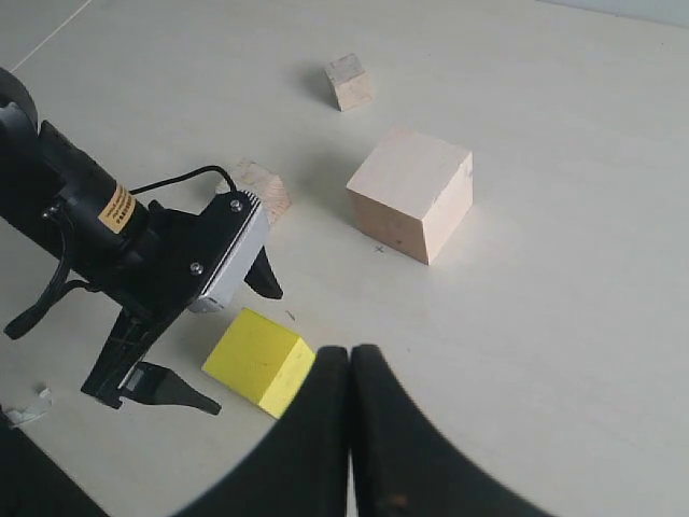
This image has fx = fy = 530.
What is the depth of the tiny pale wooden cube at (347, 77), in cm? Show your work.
Real size: about 5.5 cm
Edges: (341, 59), (358, 105)
Size in the image = sqrt((358 - 341)^2 + (105 - 59)^2) = 49 px
Depth = focal length * real size / size in the image = 530 * 5.5 / 49 = 59.5 cm
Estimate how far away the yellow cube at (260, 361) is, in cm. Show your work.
Real size: about 5.9 cm
Edges: (240, 393), (283, 327)
Size in the image = sqrt((283 - 240)^2 + (393 - 327)^2) = 79 px
Depth = focal length * real size / size in the image = 530 * 5.9 / 79 = 39.6 cm
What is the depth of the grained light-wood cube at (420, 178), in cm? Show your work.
Real size: about 11.0 cm
Edges: (379, 240), (445, 141)
Size in the image = sqrt((445 - 379)^2 + (240 - 141)^2) = 119 px
Depth = focal length * real size / size in the image = 530 * 11.0 / 119 = 49.0 cm
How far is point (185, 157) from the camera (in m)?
0.640
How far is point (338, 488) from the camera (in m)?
0.068
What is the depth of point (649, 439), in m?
0.387
